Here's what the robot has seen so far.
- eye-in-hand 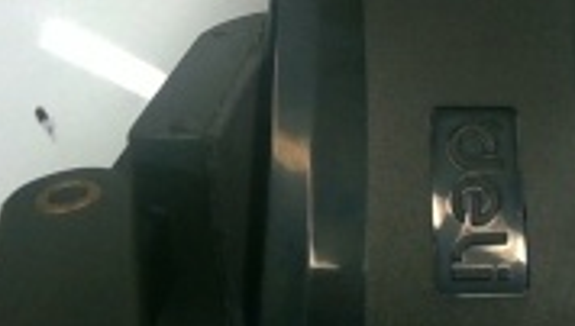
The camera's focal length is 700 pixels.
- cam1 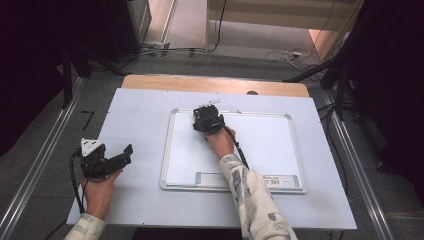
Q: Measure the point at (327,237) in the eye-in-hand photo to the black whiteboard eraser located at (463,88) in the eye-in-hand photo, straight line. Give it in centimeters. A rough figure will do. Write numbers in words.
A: Two centimetres
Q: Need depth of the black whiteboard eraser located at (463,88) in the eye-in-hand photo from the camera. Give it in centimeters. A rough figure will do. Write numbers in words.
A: Seven centimetres
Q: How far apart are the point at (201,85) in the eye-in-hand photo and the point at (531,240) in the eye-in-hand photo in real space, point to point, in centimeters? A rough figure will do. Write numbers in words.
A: Four centimetres
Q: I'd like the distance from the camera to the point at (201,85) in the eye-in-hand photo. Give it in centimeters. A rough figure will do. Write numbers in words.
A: Eight centimetres
